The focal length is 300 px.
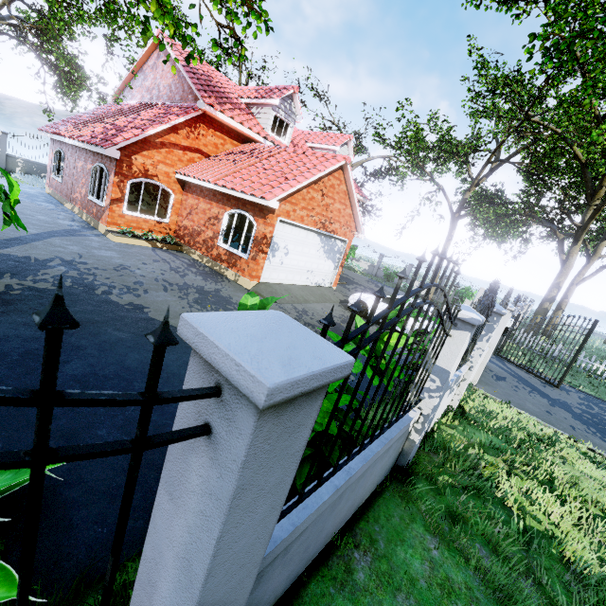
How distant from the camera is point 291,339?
92 cm

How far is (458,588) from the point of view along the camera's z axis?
277 centimetres

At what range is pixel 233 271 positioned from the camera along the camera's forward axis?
12.0 metres

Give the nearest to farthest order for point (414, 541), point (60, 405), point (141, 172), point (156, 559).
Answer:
point (60, 405), point (156, 559), point (414, 541), point (141, 172)

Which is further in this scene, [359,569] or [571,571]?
[571,571]

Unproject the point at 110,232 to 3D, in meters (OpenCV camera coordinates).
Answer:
(-7.76, -2.84, 12.20)

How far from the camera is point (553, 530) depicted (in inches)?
152

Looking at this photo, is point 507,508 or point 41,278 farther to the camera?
point 41,278

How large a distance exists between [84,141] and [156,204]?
3.48m

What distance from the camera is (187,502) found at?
1027mm

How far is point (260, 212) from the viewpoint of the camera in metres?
11.0

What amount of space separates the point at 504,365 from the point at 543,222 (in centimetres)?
1360

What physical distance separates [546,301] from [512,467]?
728 inches

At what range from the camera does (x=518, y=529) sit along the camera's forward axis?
3.69 meters

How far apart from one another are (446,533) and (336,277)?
42.8 ft

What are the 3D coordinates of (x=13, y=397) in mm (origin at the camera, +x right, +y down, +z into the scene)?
(-492, 160, 516)

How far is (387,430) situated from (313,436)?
782 millimetres

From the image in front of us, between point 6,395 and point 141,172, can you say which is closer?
point 6,395

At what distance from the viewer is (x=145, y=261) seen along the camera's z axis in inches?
421

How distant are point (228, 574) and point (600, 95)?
17157 mm

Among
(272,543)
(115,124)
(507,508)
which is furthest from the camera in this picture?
(115,124)

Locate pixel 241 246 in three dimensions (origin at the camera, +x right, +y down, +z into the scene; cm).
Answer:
(-256, -236, 1271)

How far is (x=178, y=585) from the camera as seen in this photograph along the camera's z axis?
106 centimetres
